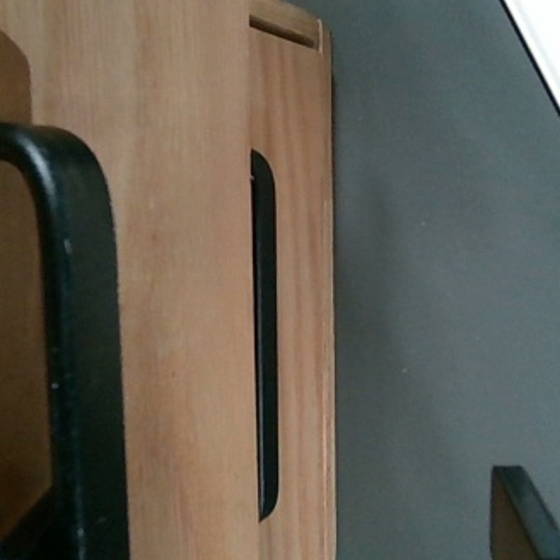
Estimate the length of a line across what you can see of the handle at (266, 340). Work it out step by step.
True span ≈ 15.4 cm
Endpoints: (263, 157), (269, 514)
Span in pixels = √((269 - 263)² + (514 - 157)²) = 357 px
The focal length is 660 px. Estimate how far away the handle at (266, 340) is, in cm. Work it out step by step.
Distance from the camera = focal length × true span / span in pixels = 660 × 15.4 / 357 = 28.5 cm
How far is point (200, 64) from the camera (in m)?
0.21
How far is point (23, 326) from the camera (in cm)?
15.0
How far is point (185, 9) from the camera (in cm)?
20.0
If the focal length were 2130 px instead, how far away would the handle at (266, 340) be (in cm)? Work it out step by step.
Distance from the camera = focal length × true span / span in pixels = 2130 × 15.4 / 357 = 91.9 cm
